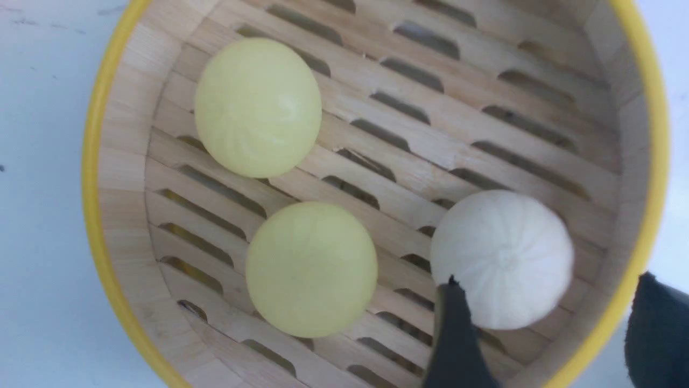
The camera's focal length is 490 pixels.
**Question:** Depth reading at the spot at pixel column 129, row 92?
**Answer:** approximately 216 mm

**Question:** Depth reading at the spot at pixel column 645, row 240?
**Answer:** approximately 160 mm

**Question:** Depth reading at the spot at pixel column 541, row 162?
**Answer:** approximately 199 mm

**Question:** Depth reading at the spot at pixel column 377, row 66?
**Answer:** approximately 212 mm

